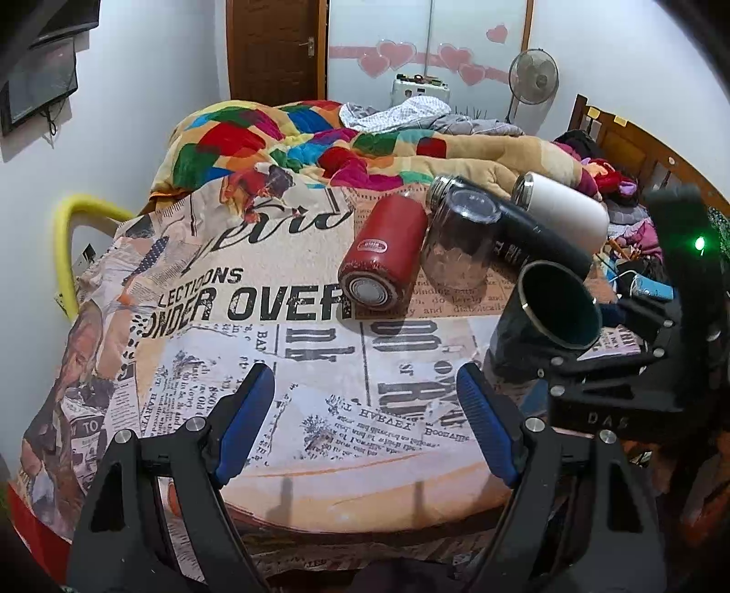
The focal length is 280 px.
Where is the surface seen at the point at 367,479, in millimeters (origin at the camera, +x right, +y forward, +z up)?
(1, 161, -126)

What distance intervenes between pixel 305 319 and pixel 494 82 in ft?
7.64

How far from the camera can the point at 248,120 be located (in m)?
0.62

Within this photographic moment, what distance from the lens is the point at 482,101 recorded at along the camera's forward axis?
1.65 metres

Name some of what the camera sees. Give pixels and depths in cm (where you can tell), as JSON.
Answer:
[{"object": "black flask", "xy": [539, 237], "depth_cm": 24.5}, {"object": "red flask", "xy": [386, 253], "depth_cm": 21.3}, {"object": "colourful quilt", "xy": [297, 136], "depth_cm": 75.5}, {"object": "white flask", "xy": [566, 210], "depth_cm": 27.0}, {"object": "newspaper-print cloth", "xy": [319, 346], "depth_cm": 22.8}, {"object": "yellow tube", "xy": [63, 246]}]

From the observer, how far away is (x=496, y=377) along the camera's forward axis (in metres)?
0.21

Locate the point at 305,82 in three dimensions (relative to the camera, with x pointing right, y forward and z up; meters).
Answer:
(-0.540, 1.961, 1.909)

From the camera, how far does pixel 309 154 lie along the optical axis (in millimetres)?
679

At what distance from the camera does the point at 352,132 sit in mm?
724

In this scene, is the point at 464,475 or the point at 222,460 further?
the point at 464,475

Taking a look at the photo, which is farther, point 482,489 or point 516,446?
point 482,489

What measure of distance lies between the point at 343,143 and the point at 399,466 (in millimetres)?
731

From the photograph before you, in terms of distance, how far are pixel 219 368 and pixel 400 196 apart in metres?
0.23

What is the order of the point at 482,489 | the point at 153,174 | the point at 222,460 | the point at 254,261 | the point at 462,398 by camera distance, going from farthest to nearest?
the point at 153,174
the point at 254,261
the point at 482,489
the point at 462,398
the point at 222,460

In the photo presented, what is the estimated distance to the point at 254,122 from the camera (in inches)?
24.97

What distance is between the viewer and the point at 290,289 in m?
0.27

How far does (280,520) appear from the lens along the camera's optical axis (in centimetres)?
13.7

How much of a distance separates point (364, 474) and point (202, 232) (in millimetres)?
518
